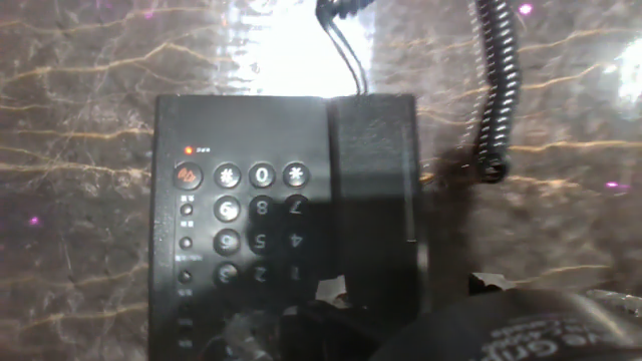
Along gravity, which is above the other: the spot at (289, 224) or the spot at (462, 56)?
The spot at (289, 224)
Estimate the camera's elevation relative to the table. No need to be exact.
27 cm
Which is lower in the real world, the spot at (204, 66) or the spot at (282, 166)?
The spot at (204, 66)
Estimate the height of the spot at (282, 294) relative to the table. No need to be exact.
4 cm
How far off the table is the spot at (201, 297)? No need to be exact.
5 cm
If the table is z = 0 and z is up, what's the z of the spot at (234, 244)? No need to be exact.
4 cm
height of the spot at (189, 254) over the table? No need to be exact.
4 cm
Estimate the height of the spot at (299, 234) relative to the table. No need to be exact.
4 cm
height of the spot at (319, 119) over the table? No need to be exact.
2 cm
